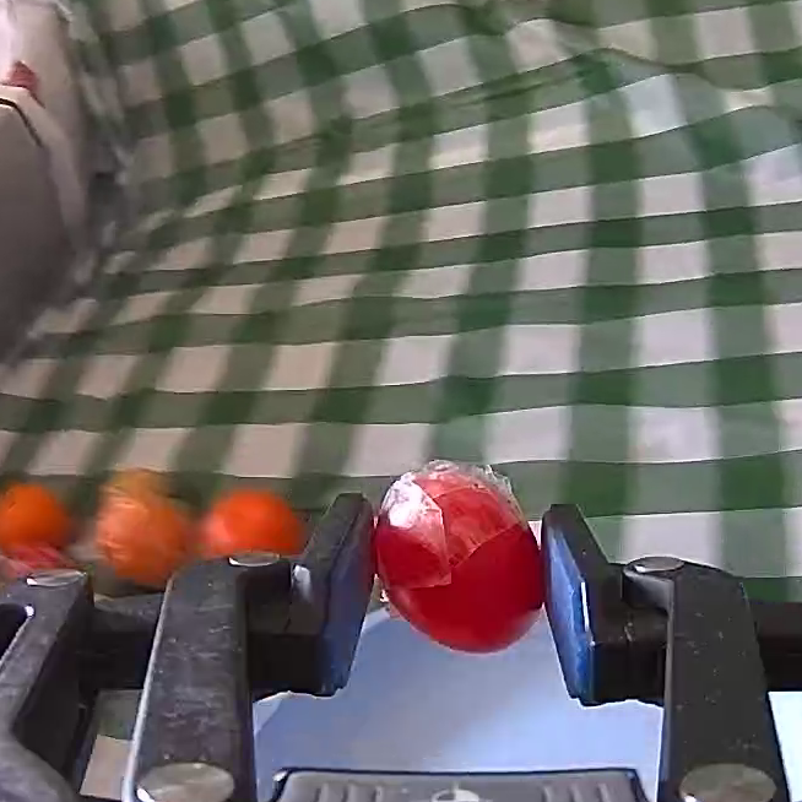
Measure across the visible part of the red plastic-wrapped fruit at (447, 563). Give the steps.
True size ~ 2.3 cm
Opposite edges: (386, 595), (527, 524)
Size in pixels = sqrt((527 - 386)**2 + (595 - 524)**2) = 158 px
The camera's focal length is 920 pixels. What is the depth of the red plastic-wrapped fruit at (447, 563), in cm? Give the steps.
Depth = focal length * true size / size in pixels = 920 * 2.3 / 158 = 13.4 cm
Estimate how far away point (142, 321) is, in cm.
51.2
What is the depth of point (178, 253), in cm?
57.5
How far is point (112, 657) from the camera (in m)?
0.084
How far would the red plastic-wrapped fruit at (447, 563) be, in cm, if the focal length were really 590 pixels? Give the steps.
Depth = focal length * true size / size in pixels = 590 * 2.3 / 158 = 8.6 cm
